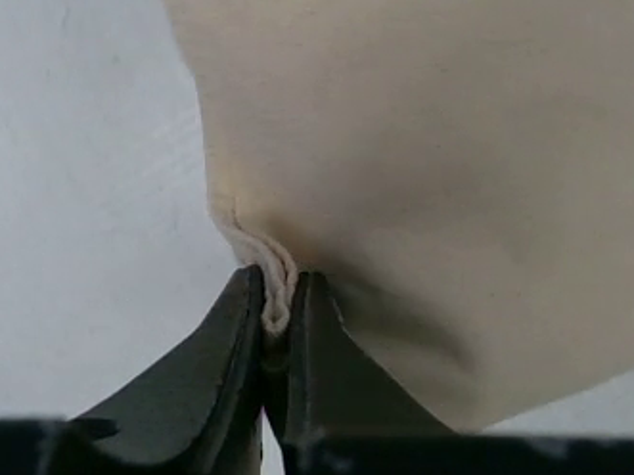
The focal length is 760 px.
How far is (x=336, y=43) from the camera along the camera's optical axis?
0.208 metres

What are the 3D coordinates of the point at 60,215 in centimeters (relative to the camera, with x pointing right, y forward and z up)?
(-9.6, 28.2, 0.8)

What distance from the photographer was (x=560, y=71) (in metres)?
0.216

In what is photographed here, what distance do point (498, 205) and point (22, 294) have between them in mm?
185

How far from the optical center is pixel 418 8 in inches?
8.28

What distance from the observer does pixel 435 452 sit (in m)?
0.033

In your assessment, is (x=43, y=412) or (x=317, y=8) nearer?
(x=317, y=8)

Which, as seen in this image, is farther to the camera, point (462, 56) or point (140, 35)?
point (140, 35)

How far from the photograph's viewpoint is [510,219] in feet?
0.716

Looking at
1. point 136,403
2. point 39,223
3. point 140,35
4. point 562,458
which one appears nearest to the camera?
point 562,458

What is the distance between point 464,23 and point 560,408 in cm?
14.4

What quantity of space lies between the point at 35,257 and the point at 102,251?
0.027 meters

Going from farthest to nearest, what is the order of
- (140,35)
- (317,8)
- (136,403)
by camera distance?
1. (140,35)
2. (317,8)
3. (136,403)

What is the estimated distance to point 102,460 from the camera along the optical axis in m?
0.040

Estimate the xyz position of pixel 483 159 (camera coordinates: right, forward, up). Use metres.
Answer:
(0.047, 0.214, 0.022)

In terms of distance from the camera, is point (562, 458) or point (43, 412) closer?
point (562, 458)

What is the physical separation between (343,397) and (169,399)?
1.9cm

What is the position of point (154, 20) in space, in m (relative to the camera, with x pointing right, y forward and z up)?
(-0.057, 0.261, 0.076)

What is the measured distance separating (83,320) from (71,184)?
0.053 m

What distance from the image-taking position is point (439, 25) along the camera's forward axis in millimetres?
211

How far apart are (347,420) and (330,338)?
1.09 inches

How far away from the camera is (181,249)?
27.8cm

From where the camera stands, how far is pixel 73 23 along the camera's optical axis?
10.43 inches
